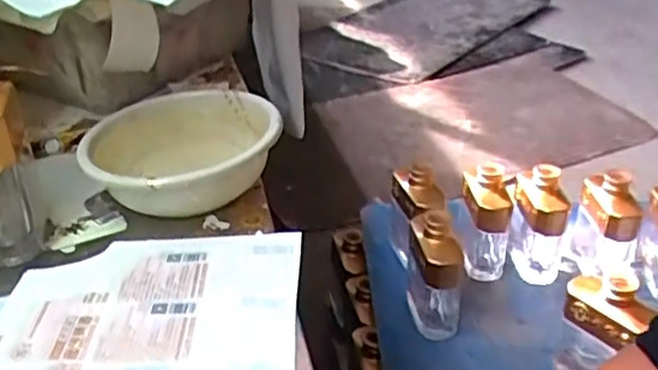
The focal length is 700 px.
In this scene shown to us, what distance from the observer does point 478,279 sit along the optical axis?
107.3cm

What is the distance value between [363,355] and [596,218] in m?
0.40

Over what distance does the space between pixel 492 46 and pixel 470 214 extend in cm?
180.2

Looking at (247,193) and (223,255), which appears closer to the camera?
(223,255)

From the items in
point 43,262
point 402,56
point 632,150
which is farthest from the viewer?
point 402,56

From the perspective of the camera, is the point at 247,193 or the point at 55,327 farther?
the point at 247,193

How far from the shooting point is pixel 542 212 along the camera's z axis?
3.365 ft

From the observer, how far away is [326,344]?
126.4 cm

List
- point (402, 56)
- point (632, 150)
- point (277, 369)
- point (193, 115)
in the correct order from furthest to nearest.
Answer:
point (402, 56), point (632, 150), point (193, 115), point (277, 369)

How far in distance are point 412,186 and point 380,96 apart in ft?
4.07

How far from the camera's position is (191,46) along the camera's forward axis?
0.89 meters

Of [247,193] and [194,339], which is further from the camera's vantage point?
[247,193]

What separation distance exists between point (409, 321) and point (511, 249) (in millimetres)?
237

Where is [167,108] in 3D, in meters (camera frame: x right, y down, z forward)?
(-0.174, -0.083, 0.747)

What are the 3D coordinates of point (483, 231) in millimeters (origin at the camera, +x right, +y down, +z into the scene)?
(229, 69, 1047)

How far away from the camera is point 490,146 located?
2057 millimetres

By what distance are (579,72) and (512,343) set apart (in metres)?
1.79

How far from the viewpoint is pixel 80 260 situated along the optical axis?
59.1 cm

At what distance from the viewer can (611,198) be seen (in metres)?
1.02

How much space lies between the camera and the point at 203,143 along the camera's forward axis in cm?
73.8

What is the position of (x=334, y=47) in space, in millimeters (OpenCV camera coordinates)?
(21, -491, 2489)

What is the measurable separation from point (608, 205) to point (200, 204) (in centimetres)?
65.1

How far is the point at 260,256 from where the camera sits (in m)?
0.59
